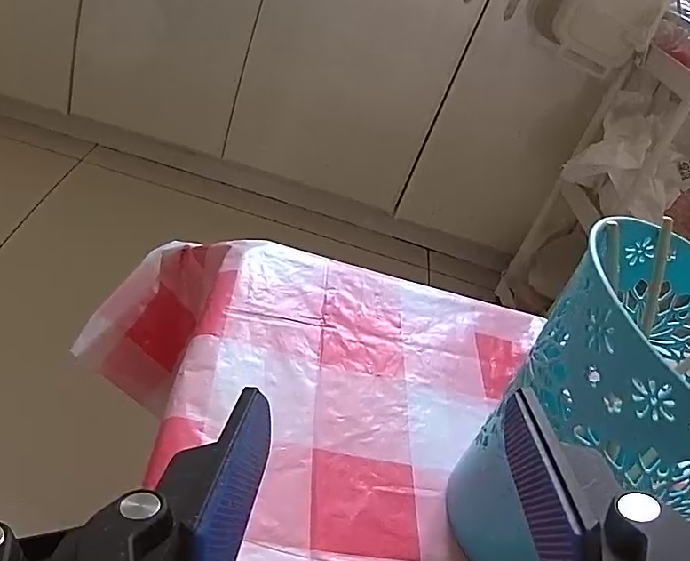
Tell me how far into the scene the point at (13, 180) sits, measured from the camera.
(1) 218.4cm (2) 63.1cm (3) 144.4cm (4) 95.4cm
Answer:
(4) 95.4cm
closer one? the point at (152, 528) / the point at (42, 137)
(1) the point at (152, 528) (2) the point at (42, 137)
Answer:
(1) the point at (152, 528)
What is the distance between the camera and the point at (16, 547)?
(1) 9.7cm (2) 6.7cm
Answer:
(2) 6.7cm
